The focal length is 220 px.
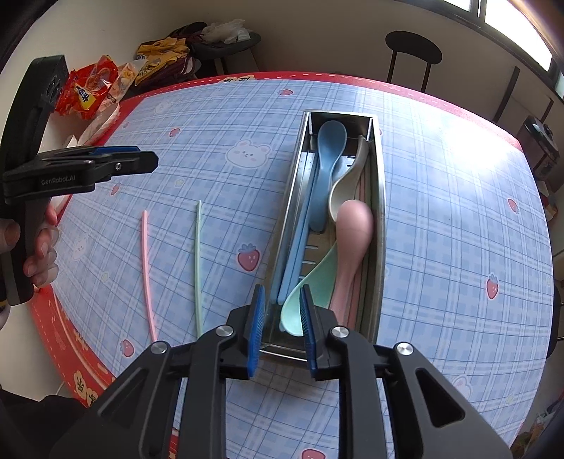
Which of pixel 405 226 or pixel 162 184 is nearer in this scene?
pixel 405 226

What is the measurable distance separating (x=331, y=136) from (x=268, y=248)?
16.0 centimetres

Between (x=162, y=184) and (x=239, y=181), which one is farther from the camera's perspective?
(x=162, y=184)

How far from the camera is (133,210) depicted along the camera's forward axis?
29.0cm

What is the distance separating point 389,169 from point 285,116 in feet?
0.602

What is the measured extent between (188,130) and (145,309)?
313 mm

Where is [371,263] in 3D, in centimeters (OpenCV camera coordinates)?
(8.4, 2.6, 18.8)

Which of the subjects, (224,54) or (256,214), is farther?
(224,54)

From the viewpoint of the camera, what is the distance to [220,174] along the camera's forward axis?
0.282m

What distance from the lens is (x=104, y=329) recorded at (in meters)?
0.217

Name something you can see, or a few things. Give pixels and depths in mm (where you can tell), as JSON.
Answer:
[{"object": "pink chopstick", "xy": [146, 272], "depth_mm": 238}, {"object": "pink spoon", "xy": [352, 240], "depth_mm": 182}, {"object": "long metal tray", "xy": [380, 247], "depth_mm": 168}, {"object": "cream spoon", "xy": [347, 184], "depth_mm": 226}, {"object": "red snack bag", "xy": [90, 90]}, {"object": "blue spoon", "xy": [327, 162], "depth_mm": 237}]

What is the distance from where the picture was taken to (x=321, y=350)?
7.3 cm

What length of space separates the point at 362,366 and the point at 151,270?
26.6cm

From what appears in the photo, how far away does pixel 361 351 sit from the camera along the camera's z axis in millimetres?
65

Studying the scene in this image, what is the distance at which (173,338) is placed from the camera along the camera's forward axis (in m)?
0.203

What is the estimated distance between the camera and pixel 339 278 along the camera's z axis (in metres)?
0.185

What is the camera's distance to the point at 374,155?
0.218 metres

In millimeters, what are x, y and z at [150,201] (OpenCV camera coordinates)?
(-200, -52, 289)
